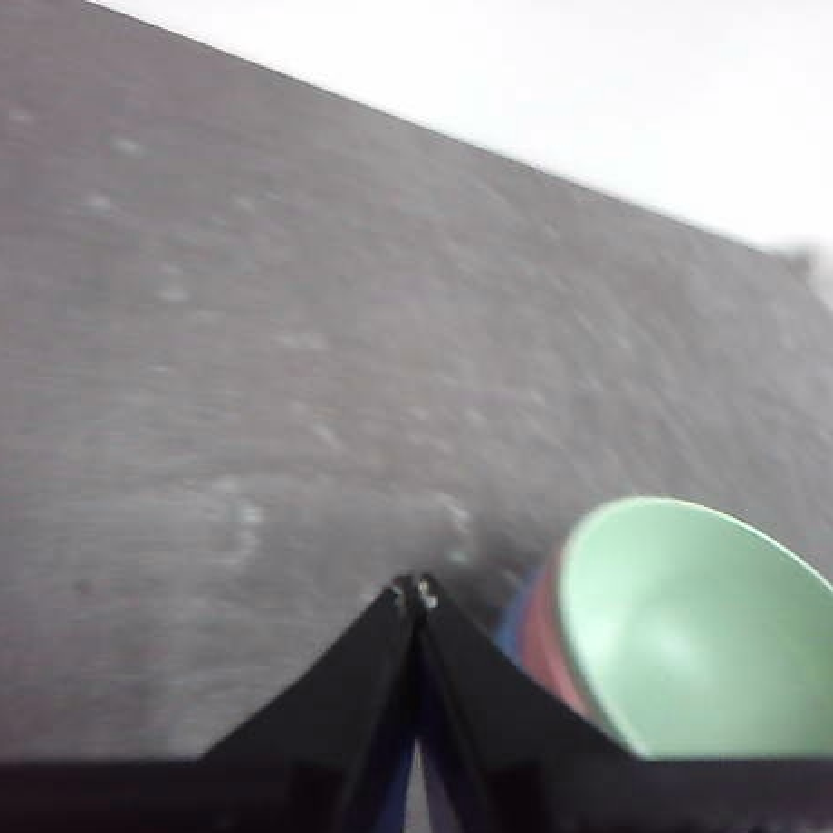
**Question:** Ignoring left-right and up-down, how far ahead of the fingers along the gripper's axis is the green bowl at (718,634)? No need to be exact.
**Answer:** about 22 centimeters

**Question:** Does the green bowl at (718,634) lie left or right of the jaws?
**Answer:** right

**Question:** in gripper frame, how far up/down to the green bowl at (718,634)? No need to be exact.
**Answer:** down 16 centimeters

